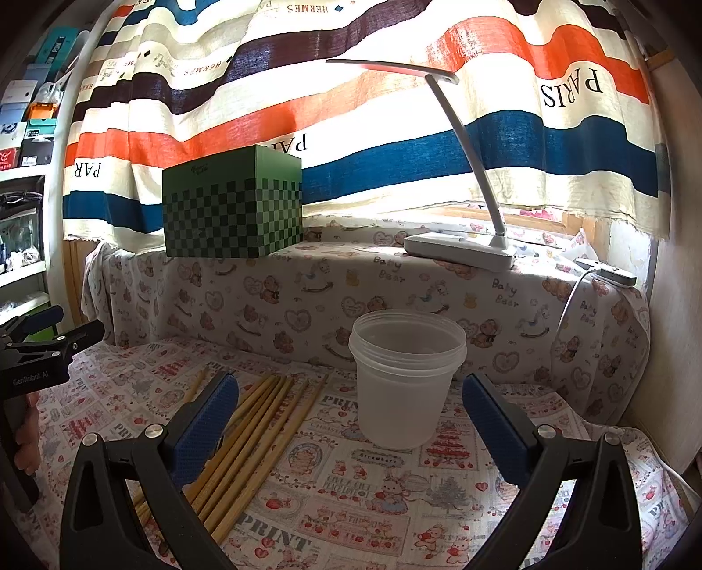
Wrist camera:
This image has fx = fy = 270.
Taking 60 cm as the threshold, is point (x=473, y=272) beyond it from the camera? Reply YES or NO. NO.
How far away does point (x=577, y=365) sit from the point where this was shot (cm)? 25.2
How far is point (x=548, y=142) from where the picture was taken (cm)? 23.0
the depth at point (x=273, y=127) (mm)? 380
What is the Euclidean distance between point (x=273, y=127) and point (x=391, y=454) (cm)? 48.9
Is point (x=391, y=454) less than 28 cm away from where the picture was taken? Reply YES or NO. YES.
